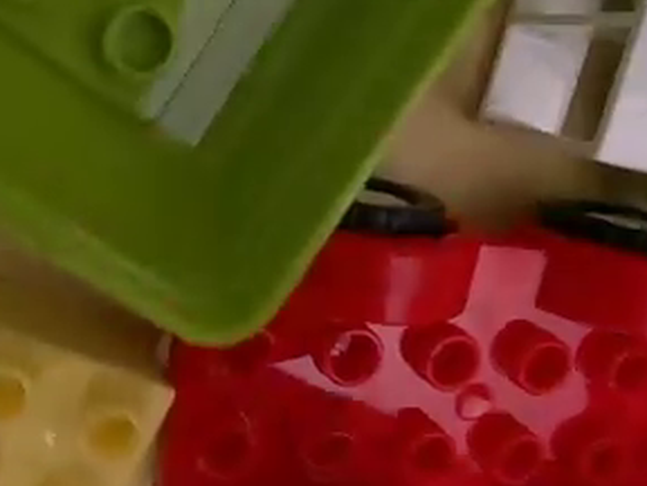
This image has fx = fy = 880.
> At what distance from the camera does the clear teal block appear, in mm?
clear teal block not found
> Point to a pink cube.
no pink cube in this image
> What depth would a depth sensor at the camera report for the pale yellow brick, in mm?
129mm
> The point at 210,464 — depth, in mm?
139mm
